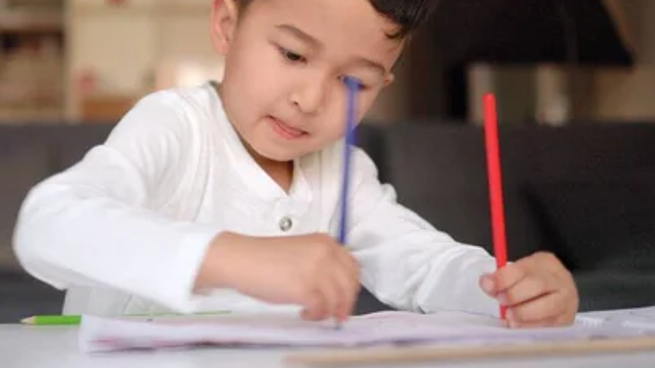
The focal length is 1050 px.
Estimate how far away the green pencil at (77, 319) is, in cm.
75.6
